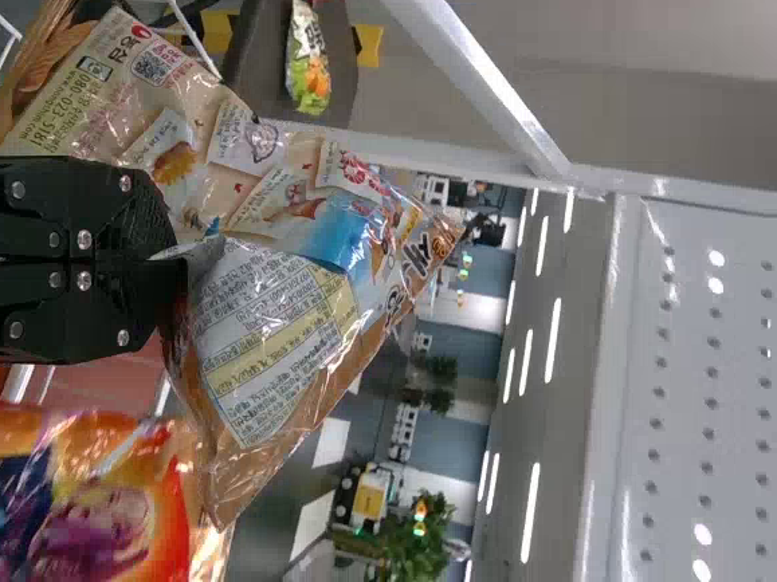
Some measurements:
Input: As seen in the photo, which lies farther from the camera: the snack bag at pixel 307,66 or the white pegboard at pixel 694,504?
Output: The snack bag lies farther out.
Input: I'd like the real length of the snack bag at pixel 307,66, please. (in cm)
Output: Best guess, 22.8 cm.
